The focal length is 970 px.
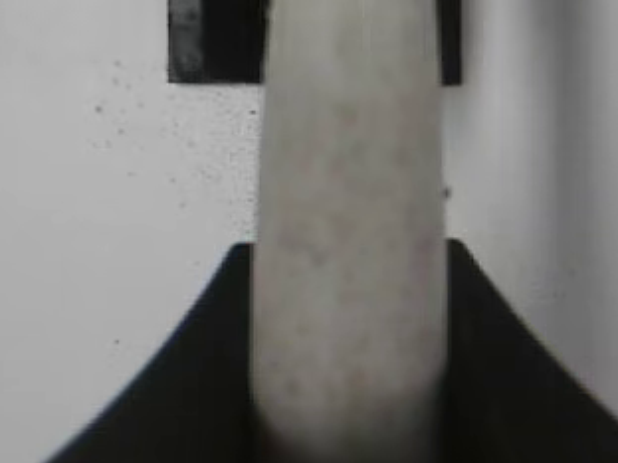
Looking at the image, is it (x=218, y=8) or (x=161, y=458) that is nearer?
(x=161, y=458)

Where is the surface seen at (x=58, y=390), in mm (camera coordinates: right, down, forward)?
(-68, 43, 279)

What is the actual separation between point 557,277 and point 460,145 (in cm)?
4.4

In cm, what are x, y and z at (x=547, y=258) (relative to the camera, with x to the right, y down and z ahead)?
(6.4, 0.7, 26.0)

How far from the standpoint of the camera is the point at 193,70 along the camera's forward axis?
0.847ft

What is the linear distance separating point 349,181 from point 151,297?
0.192 meters

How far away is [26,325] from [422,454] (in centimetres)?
20.4

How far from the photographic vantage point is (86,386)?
0.913ft

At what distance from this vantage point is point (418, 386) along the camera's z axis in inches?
3.61

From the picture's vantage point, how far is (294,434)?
0.091 meters

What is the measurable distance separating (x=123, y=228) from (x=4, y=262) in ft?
0.112

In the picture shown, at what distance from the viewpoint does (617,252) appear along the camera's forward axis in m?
0.258

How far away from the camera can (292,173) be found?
0.296ft

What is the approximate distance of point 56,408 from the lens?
0.919ft

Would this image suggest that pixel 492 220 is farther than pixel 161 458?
Yes

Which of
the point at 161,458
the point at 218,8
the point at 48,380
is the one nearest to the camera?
the point at 161,458

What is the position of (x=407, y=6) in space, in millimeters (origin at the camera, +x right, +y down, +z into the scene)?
(9, -21, 89)

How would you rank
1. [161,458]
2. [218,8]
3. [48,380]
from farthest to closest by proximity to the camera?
[48,380]
[218,8]
[161,458]

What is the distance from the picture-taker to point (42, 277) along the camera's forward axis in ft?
0.902

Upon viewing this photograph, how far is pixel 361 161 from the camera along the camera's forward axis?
88 mm

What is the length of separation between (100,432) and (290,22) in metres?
0.039

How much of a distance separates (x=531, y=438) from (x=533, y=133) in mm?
188
